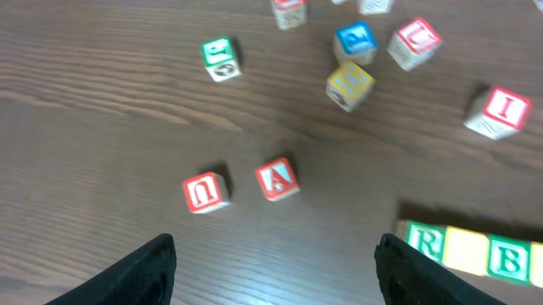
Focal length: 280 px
**Question:** After a left-right flip of the picture, where would the yellow block at <467, 242> sit relative to the cube at <217, 49>: right or left?
(A) left
(B) right
**Answer:** A

**Question:** Would a robot that believes the cube at <217, 49> is further left than the yellow block at <467, 242> in this view be mistaken?
(A) yes
(B) no
**Answer:** B

